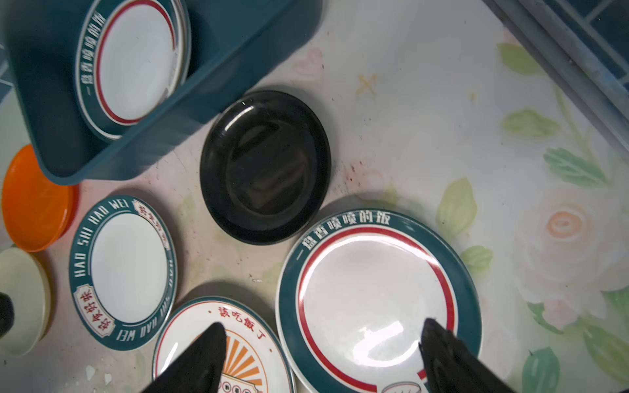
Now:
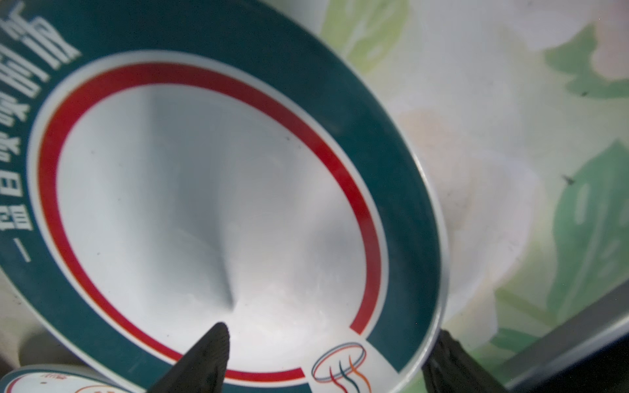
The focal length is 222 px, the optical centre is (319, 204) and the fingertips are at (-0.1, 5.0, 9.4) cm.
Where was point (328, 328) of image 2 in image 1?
[403, 370]
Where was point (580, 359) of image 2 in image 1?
out of view
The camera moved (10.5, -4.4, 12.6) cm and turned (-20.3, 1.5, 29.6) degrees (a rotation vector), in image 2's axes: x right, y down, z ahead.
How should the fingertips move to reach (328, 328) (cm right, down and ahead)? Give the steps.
Same point in image 1: (403, 370)
Lens distortion: small
With the camera's turn undone = (403, 370) rotated by (20.3, -1.5, -29.6) degrees = (428, 222)
Disparity in y = 222 - 328 = -106 px
Pixels from centre = 222 - 204 = 18 px
Depth = (focal length * move down - pixels from centre * move ahead) / disparity = (222 * (-4.4) - 18 * 12.6) / (-106) = (-976.8 - 226.8) / (-106) = -1203.6 / (-106) = 11.4 cm
Right of the camera ~ 0.5 cm
Down from the camera ~ 6.0 cm
Offset = (right, down, depth) - fingertips = (0.5, 6.0, 11.4) - (-0.1, 5.0, 9.4) = (0.6, 1.0, 2.0) cm
Between the fingers? maybe
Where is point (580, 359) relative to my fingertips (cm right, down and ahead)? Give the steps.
Same point in image 1: out of view, so can't triangulate
Depth ~ 9.7 cm
Right of the camera ~ 11.5 cm
Down from the camera ~ 6.3 cm
Offset = (right, down, depth) - fingertips = (11.5, 6.3, 9.7) - (-0.1, 5.0, 9.4) = (11.6, 1.3, 0.3) cm
Between the fingers? no
